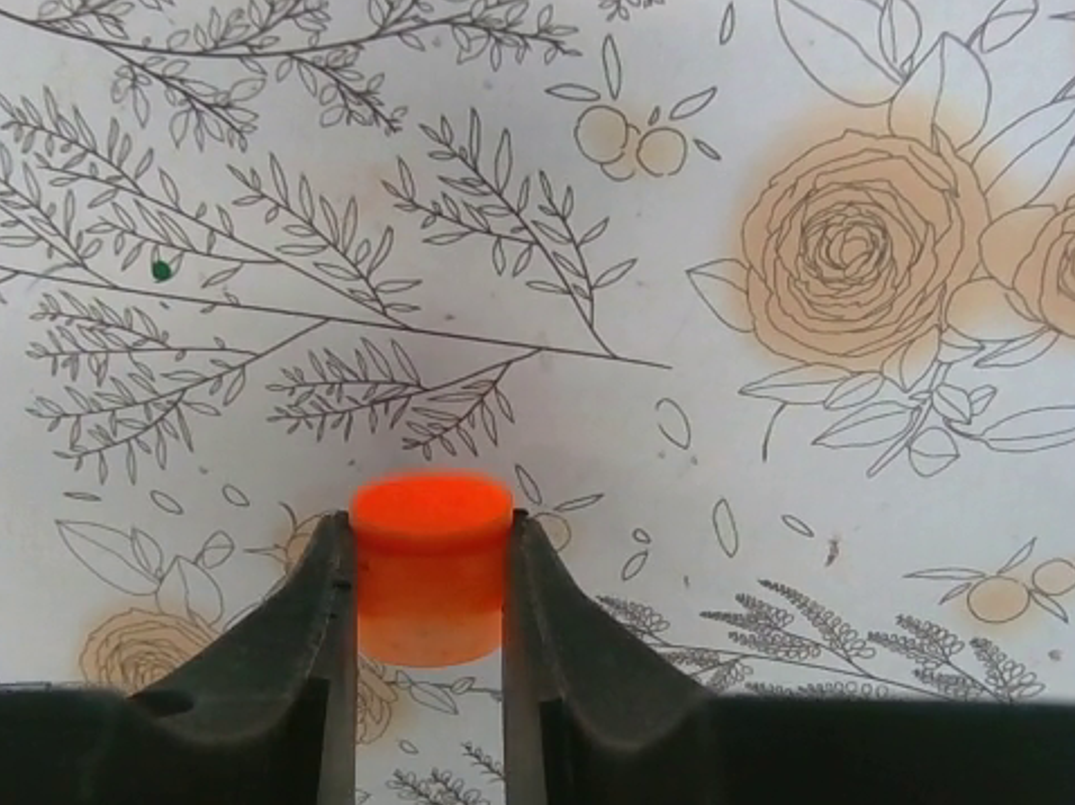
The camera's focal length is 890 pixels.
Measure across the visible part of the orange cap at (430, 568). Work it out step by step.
True span ≈ 3.3 cm
Endpoints: (430, 473), (430, 664)
Span in pixels = 664 − 473 = 191 px
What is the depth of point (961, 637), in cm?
17.6
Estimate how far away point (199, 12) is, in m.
0.15
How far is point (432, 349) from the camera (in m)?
0.17
